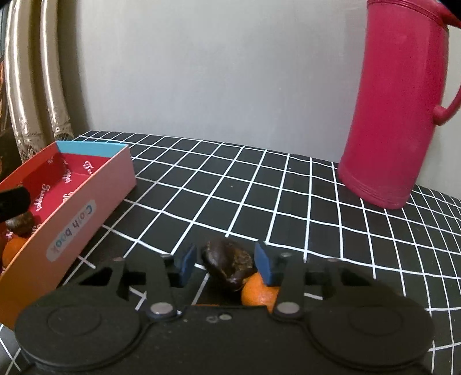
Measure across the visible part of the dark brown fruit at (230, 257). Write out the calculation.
True size ≈ 2.9 cm
Edge pixels: (213, 278), (241, 246)
Apparent size = √((241 − 213)² + (278 − 246)²) = 43 px
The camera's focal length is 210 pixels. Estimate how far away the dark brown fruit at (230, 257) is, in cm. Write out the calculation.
Depth = focal length × true size / apparent size = 210 × 2.9 / 43 = 14.2 cm
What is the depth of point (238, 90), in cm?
34.3
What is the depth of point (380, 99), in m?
0.188
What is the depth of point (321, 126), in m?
0.327
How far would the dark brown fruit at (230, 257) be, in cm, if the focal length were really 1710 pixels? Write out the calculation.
Depth = focal length × true size / apparent size = 1710 × 2.9 / 43 = 115.3 cm
